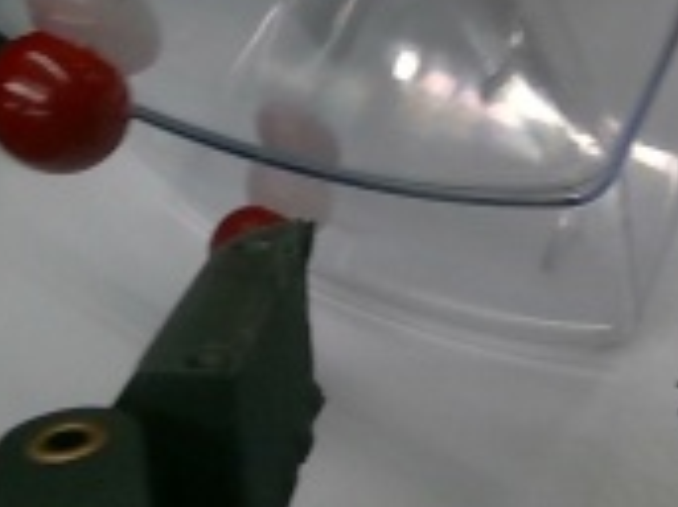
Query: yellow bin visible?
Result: No
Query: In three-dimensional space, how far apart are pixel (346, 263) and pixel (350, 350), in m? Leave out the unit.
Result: 0.021
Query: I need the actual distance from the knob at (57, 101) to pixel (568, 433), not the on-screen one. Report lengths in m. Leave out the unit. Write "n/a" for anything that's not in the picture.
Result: 0.101
